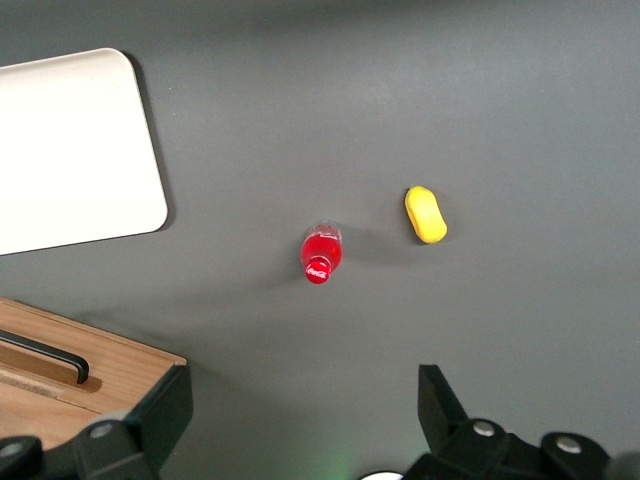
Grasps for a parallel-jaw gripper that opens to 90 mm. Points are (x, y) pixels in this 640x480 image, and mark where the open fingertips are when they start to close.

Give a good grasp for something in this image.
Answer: [[403, 221], [441, 205]]

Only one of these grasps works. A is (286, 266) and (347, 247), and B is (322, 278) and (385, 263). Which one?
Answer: A

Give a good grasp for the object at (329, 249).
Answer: [[288, 272], [346, 248]]

